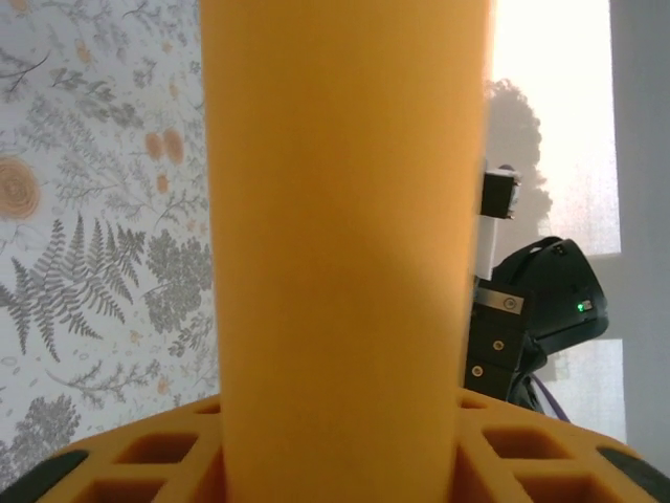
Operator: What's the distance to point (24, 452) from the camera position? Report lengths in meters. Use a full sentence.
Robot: In camera coordinates, point (24, 452) has a depth of 0.254 meters.
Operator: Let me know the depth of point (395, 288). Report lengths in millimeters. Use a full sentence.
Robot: From the lens, point (395, 288) is about 50 millimeters away.
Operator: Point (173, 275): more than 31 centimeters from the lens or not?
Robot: Yep
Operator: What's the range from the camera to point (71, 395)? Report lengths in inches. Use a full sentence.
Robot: In camera coordinates, point (71, 395) has a depth of 11.5 inches.
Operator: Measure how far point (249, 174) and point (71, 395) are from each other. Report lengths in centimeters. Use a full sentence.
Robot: A string stretched from point (249, 174) to point (71, 395) would measure 32.2 centimeters.
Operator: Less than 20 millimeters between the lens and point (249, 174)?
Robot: Nope
